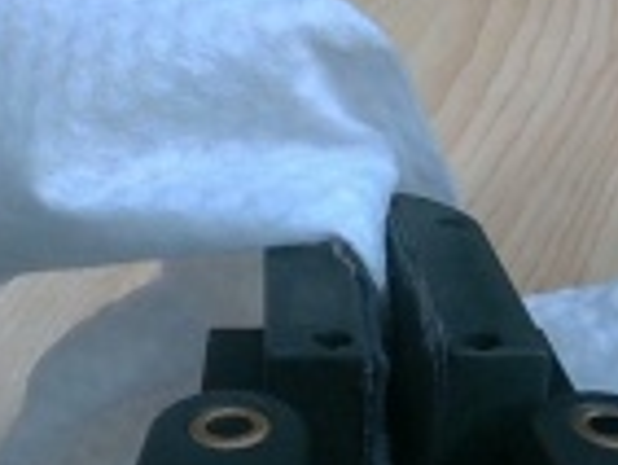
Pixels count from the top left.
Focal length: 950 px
<question>Does the camera see the white paper tissue at pixel 186,116 from a shorter distance than point 488,361?
Options: Yes | No</question>
<answer>No</answer>
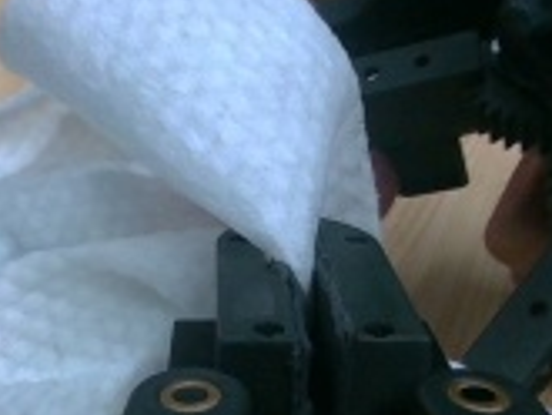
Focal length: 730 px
<question>Does the camera see point 212,403 from a shorter distance than point 152,1?
Options: No | Yes</question>
<answer>Yes</answer>
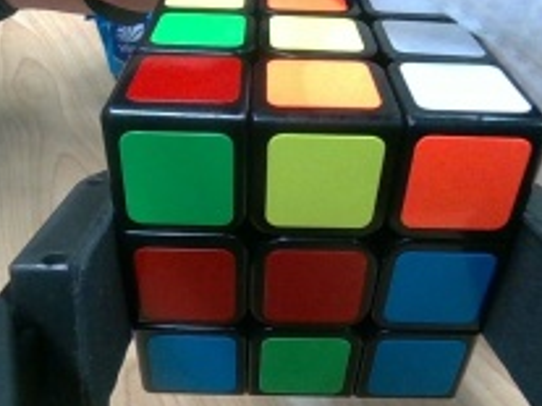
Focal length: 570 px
<question>Does the camera see the scrambled puzzle cube at pixel 320,213 from a shorter distance than point 522,30?
Options: No | Yes</question>
<answer>Yes</answer>
